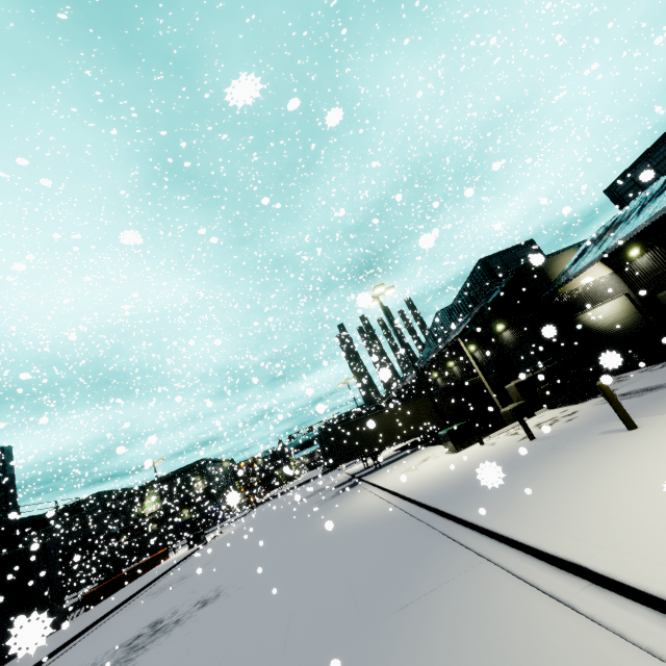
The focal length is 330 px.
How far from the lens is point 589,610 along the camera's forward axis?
11.5 ft

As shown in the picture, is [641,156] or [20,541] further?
[20,541]

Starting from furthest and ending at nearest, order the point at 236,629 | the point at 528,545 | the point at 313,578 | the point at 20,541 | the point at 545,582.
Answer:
1. the point at 20,541
2. the point at 313,578
3. the point at 236,629
4. the point at 528,545
5. the point at 545,582

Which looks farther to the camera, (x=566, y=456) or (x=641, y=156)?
(x=641, y=156)

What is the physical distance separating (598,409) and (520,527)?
30.3 ft

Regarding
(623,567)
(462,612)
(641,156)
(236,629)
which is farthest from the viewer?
(641,156)

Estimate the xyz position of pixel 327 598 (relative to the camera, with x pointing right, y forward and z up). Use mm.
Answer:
(-121, 7059, -5636)

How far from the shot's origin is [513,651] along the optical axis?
139 inches

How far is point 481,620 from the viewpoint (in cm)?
421

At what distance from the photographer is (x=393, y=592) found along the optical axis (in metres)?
5.99

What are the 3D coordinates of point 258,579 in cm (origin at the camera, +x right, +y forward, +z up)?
(-250, 1117, -826)

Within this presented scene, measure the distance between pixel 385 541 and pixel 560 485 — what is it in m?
4.69

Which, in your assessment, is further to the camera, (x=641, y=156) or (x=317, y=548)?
(x=641, y=156)

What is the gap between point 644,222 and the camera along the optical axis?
13.9 metres

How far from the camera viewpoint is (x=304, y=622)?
645cm

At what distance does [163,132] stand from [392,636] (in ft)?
42.2

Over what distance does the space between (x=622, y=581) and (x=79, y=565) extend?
6962 cm

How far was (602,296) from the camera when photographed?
21109mm

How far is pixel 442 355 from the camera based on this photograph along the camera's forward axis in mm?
35625

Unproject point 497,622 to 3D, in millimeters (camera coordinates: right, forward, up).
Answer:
(2006, 4051, -3525)

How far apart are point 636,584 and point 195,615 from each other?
1201cm

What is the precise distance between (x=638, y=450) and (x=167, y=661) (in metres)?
11.2

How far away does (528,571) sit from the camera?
461 cm
